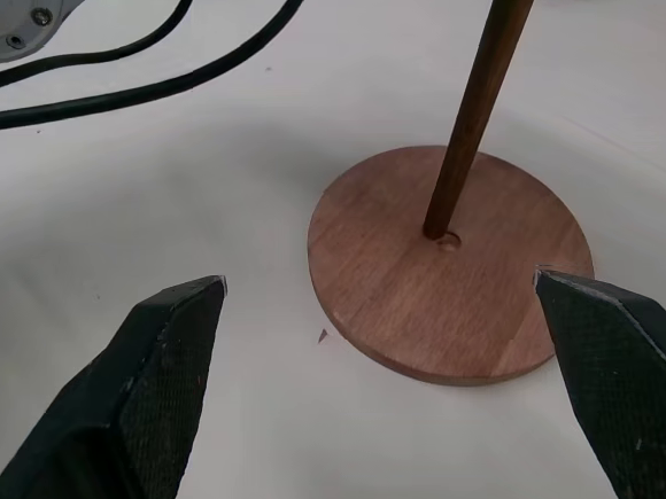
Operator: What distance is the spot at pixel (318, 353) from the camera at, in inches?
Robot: around 8.3 inches
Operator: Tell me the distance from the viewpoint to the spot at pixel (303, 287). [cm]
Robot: around 23.3 centimetres
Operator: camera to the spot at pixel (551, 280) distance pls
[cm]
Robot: around 9.7 centimetres
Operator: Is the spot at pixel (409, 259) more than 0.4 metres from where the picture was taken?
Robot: no
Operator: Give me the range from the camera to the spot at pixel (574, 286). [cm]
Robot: around 8.8 centimetres
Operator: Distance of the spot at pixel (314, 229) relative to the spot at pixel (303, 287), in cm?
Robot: around 3.0 centimetres
